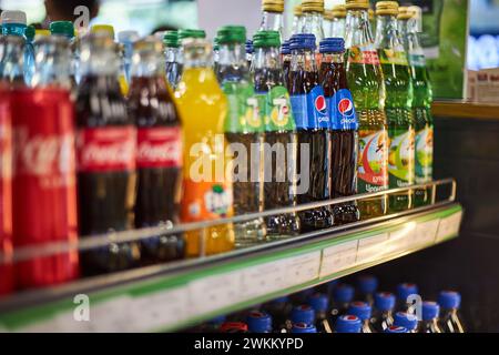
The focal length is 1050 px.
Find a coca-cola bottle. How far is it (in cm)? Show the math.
Position in the image: (105, 156)
Edge pixels: (99, 34), (110, 270)
Size in pixels = sqrt((110 - 99)^2 + (270 - 34)^2) = 236 px
Real size: about 22.7 cm
Distance from the camera = focal length * real size / size in pixels = 1050 * 22.7 / 236 = 101.0 cm
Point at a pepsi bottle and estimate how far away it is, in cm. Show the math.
Position in the image: (311, 133)
Edge pixels: (302, 33), (319, 226)
Size in pixels = sqrt((319 - 302)^2 + (226 - 33)^2) = 194 px
Real size: about 23.9 cm
Distance from the camera = focal length * real size / size in pixels = 1050 * 23.9 / 194 = 129.4 cm
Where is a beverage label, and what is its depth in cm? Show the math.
Position in the image: (373, 161)
Edge pixels: (372, 191), (374, 131)
Size in pixels = sqrt((374 - 372)^2 + (191 - 131)^2) = 60 px
Real size: about 7.8 cm
Distance from the camera = focal length * real size / size in pixels = 1050 * 7.8 / 60 = 136.5 cm
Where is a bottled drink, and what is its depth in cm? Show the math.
Position in the image: (44, 168)
Edge pixels: (44, 285), (47, 37)
Size in pixels = sqrt((47 - 44)^2 + (285 - 37)^2) = 248 px
Real size: about 22.8 cm
Distance from the camera = focal length * real size / size in pixels = 1050 * 22.8 / 248 = 96.5 cm
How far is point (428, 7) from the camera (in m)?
1.777
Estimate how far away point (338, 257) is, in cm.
124.9
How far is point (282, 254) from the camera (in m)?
1.156
